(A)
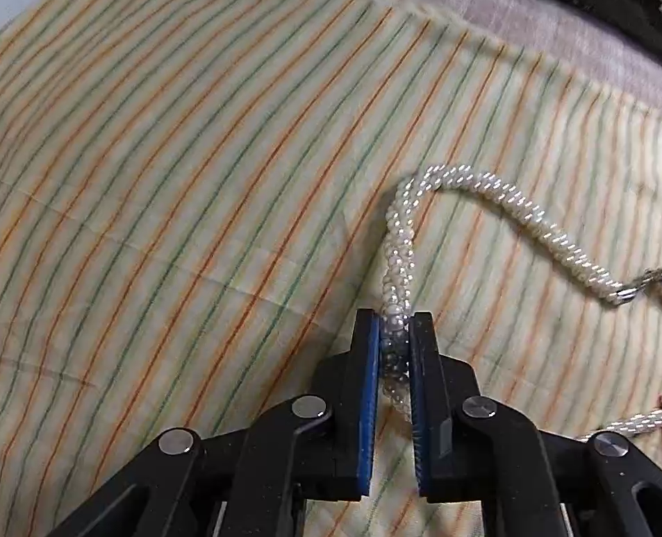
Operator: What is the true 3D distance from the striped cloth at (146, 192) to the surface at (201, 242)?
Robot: 1.1 in
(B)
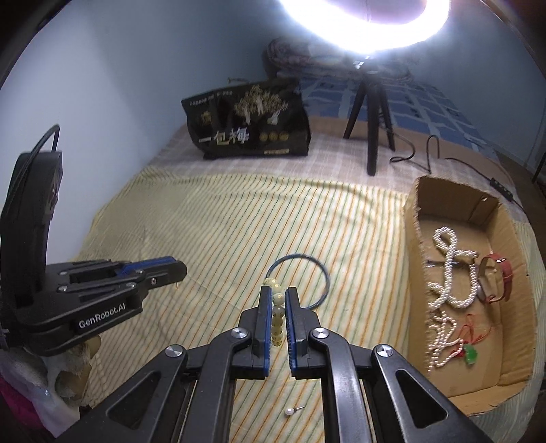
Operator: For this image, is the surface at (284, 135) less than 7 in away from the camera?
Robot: no
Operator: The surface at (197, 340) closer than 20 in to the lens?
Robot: yes
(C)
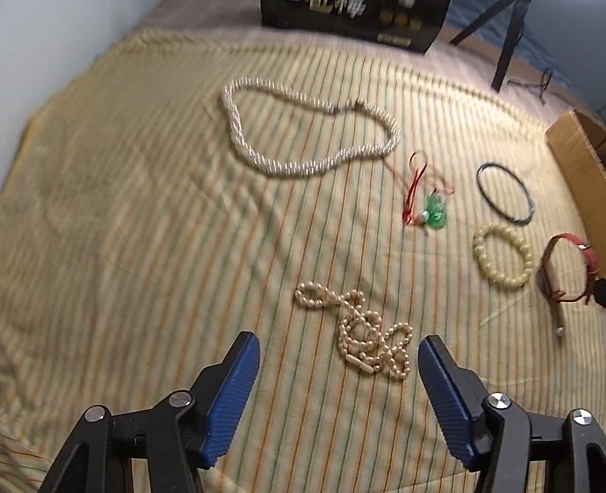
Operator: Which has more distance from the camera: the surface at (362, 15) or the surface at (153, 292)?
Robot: the surface at (362, 15)
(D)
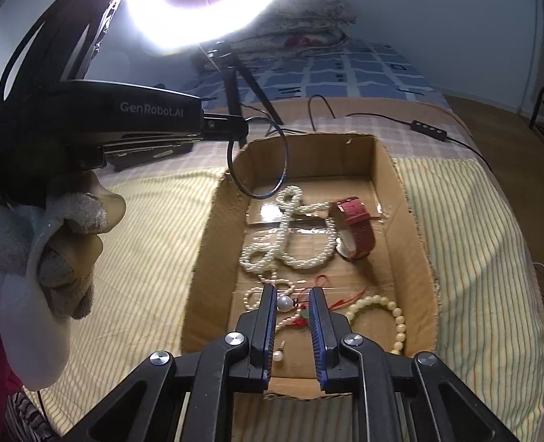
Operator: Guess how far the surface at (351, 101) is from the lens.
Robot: 18.6 in
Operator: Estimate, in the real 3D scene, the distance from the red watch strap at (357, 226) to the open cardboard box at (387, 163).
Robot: 3.6 in
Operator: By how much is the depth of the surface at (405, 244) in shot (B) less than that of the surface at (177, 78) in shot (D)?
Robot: 27.7 in
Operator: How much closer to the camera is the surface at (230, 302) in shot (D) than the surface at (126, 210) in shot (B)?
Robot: 5.7 in
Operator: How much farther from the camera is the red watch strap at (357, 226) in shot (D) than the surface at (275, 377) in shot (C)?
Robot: 1.1 in
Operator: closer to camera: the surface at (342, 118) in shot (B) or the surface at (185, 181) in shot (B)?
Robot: the surface at (185, 181) in shot (B)
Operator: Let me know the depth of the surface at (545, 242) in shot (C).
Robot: 8.9 in
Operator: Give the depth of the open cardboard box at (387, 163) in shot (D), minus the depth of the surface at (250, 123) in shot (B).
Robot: -4.4 in
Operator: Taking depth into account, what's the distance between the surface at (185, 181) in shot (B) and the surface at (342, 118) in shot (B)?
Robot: 17.0 in
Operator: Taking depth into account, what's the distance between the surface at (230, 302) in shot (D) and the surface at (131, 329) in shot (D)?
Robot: 5.3 in
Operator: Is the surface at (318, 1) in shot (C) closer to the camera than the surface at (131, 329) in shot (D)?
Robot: no
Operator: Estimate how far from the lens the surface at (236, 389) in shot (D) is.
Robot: 2.4 in
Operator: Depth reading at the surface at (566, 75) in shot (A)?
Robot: 6.6 in
